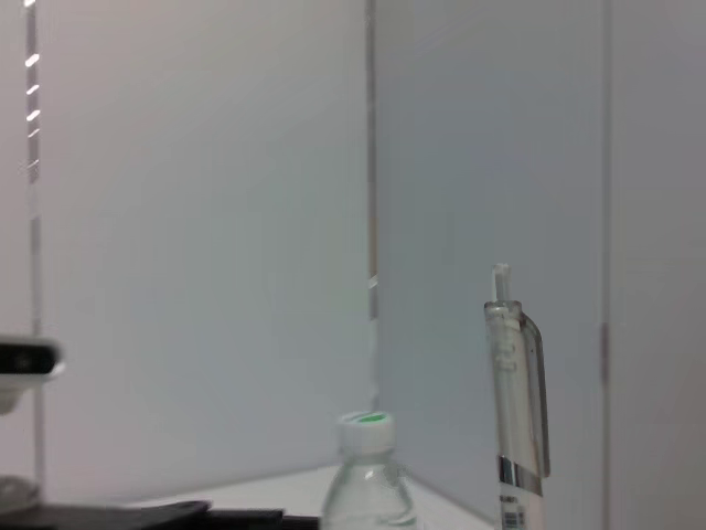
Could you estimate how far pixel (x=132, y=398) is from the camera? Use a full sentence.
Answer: From where the picture was taken, pixel (x=132, y=398) is about 30.4 in away.
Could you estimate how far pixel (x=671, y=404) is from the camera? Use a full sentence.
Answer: From where the picture was taken, pixel (x=671, y=404) is about 19.3 in away.
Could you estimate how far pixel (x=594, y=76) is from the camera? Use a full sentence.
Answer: From where the picture was taken, pixel (x=594, y=76) is about 21.3 in away.
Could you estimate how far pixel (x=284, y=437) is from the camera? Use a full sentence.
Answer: From where the picture was taken, pixel (x=284, y=437) is about 33.5 in away.
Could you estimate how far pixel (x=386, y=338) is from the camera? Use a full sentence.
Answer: From where the picture was taken, pixel (x=386, y=338) is about 34.2 in away.
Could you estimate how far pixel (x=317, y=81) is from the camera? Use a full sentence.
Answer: From where the picture was taken, pixel (x=317, y=81) is about 33.3 in away.
